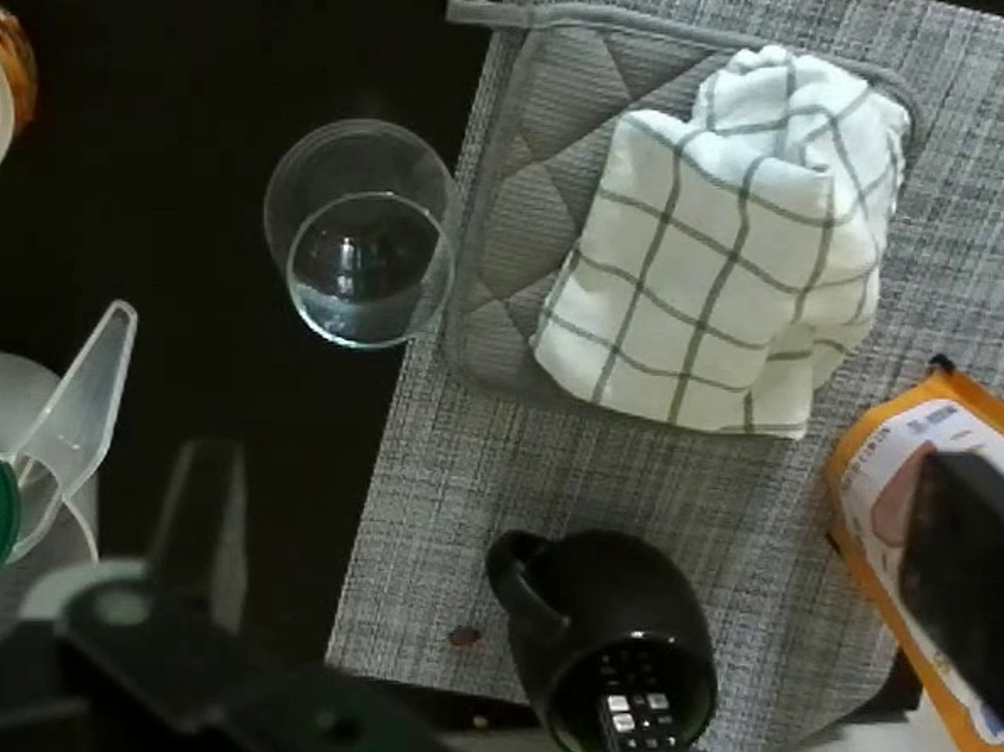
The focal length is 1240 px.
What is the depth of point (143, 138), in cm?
60.0
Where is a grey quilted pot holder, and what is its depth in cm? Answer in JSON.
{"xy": [608, 61], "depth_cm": 58.2}
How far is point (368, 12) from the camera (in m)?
0.58
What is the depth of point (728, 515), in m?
0.71
